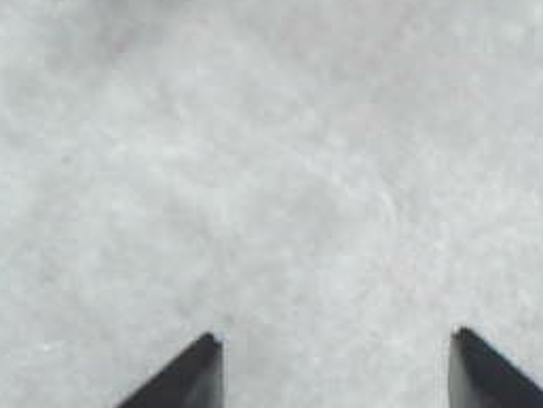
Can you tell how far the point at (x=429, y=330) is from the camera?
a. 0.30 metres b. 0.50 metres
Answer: a.
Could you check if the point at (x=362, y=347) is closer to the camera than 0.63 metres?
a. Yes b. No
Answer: a.
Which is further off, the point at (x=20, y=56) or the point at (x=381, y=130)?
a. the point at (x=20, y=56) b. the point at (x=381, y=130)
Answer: a.
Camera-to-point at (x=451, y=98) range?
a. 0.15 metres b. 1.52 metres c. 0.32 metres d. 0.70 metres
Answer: c.
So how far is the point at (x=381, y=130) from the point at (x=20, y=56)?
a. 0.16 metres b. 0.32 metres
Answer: a.
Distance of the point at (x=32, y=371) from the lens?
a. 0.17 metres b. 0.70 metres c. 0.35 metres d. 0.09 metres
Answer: c.
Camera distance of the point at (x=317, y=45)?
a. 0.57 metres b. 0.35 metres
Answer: b.
